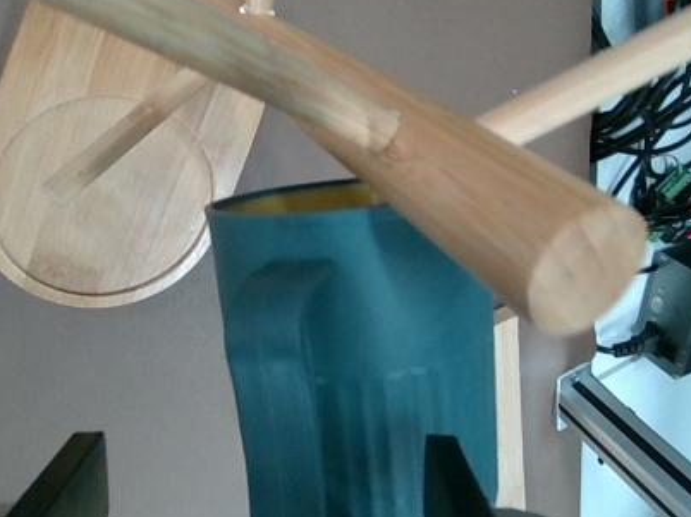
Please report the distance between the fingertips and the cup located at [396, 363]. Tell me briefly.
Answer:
The Euclidean distance from the gripper fingertips to the cup located at [396, 363] is 4.4cm.
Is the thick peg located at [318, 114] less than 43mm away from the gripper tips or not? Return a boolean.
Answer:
False
